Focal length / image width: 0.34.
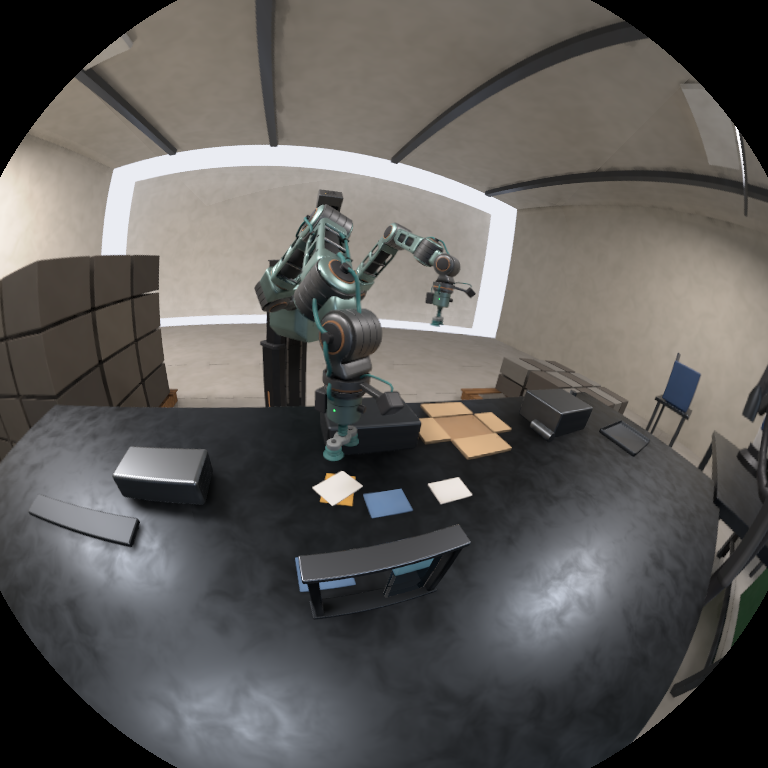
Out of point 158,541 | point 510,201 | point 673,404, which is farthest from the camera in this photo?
point 510,201

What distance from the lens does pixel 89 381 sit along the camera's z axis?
0.781 meters

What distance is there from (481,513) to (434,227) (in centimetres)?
833.6

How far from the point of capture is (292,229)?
5.827m

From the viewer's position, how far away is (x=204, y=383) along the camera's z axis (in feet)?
8.222

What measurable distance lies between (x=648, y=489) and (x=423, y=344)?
504.7 cm

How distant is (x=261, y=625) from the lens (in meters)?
0.207

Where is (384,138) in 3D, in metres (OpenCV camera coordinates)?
(0.010, -4.821, 3.568)

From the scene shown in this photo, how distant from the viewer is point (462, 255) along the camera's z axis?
299.73 inches

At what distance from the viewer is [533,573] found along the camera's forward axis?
1.028ft

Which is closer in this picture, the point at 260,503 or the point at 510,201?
the point at 260,503

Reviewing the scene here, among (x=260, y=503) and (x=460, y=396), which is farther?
(x=460, y=396)

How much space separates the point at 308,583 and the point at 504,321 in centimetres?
820.7

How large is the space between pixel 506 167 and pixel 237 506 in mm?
6481

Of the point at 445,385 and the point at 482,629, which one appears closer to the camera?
the point at 482,629

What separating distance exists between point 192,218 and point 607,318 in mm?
10336

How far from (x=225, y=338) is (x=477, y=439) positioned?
15.747 feet

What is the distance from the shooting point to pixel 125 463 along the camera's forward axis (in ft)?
1.015

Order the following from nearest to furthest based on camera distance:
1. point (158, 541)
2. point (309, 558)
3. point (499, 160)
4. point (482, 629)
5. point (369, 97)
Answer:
point (309, 558)
point (482, 629)
point (158, 541)
point (369, 97)
point (499, 160)

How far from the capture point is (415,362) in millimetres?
4152

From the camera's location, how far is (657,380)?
3.036 metres

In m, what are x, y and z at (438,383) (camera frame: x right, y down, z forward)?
(0.723, -0.007, 3.437)

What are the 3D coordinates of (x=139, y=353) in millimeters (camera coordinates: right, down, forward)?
(-1826, -228, 1352)
